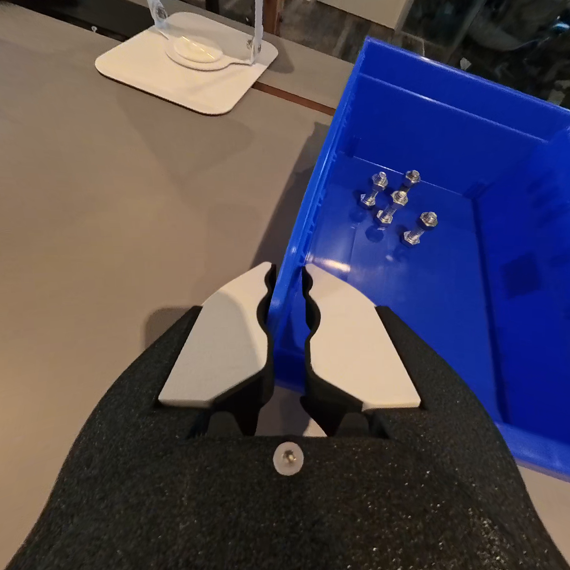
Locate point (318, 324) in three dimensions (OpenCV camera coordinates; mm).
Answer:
(12, 13, 86)

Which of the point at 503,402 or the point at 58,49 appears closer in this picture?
the point at 503,402

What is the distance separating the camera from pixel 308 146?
1.002ft

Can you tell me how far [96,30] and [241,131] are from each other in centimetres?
26.0

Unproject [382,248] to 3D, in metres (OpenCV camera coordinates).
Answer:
(0.096, -0.036, 0.248)

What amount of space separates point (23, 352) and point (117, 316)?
0.05 meters

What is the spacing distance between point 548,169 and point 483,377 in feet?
0.67

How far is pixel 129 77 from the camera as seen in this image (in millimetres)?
298

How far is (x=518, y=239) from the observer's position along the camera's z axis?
0.23 m

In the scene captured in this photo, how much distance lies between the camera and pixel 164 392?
6.5 cm

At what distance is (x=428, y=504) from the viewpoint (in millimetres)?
42

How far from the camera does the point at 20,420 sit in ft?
0.48

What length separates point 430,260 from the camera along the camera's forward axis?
251 mm

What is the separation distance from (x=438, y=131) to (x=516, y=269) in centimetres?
15.8

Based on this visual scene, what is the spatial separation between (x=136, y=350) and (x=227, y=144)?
0.23 meters

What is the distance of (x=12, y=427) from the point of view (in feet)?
0.47

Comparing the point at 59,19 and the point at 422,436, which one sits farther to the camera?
the point at 59,19

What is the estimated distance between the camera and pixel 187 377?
0.07m

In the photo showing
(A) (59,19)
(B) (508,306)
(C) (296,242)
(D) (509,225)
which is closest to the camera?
(C) (296,242)

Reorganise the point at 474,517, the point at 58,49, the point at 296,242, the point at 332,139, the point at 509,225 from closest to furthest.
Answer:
1. the point at 474,517
2. the point at 296,242
3. the point at 332,139
4. the point at 509,225
5. the point at 58,49

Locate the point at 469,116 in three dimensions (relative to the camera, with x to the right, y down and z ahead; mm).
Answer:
(181, -165, 245)

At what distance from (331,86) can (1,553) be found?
0.54 metres
